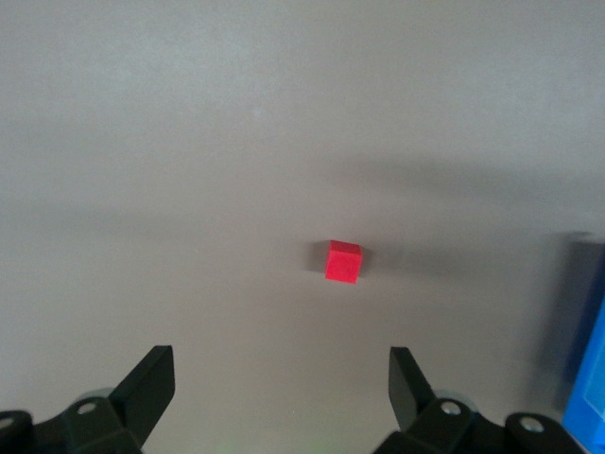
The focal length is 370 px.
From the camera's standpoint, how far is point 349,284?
44.1 cm

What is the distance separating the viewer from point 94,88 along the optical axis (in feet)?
1.26

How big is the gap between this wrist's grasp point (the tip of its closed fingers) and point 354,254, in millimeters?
246

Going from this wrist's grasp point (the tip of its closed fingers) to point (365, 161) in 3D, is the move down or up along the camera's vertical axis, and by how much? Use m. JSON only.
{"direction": "up", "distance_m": 0.137}

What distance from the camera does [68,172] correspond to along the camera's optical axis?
41.5 centimetres

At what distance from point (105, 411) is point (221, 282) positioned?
0.35 metres

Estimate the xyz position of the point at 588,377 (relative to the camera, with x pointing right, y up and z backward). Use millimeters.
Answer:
(331, -172, -425)

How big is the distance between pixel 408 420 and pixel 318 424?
1.439 feet

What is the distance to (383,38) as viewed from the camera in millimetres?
357

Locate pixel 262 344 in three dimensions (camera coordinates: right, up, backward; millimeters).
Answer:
(-55, -147, -472)

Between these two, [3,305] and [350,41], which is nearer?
[350,41]

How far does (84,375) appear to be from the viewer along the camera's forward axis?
19.77 inches

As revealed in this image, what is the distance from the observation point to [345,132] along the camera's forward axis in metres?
0.39

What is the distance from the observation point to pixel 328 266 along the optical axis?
0.41 metres

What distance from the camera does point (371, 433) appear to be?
19.90 inches

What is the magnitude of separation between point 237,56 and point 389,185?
20.8cm

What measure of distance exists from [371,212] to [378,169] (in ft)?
0.16

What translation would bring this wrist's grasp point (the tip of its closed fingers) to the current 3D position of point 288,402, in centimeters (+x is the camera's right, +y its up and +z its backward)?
(-1.2, -17.1, -33.3)

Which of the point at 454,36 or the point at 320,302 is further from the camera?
the point at 320,302

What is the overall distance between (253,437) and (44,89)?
508 millimetres

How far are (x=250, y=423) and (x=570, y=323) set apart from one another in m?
0.43

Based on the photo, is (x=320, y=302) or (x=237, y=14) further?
(x=320, y=302)

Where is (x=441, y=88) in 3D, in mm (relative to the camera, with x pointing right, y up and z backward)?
(138, 144, -368)

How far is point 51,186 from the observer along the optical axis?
0.42 meters

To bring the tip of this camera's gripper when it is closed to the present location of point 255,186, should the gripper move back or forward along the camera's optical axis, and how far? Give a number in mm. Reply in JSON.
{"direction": "forward", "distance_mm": 243}
